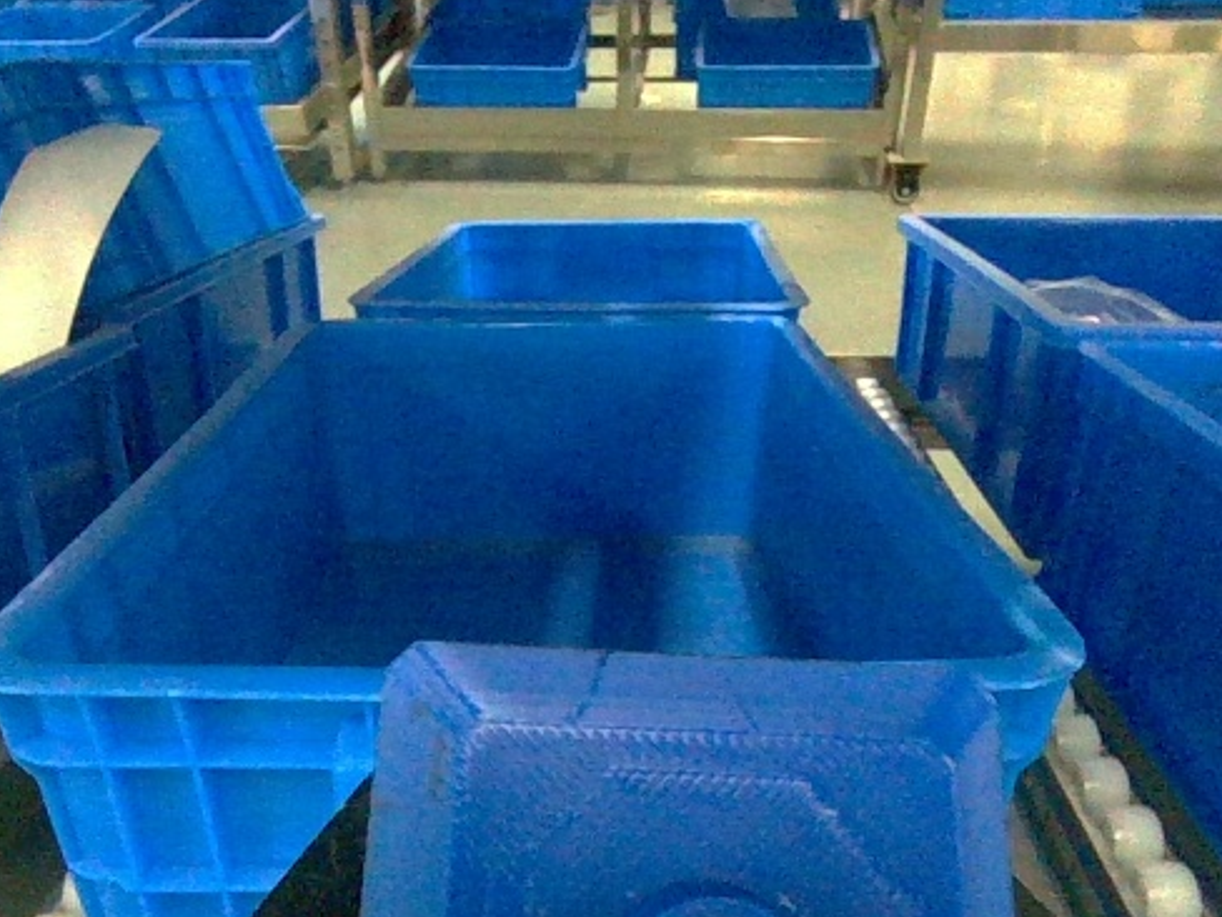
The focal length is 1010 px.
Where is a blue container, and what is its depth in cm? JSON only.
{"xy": [339, 564], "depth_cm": 67.9}
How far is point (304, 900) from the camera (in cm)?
7.2
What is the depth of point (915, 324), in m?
1.007
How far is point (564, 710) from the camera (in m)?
0.063
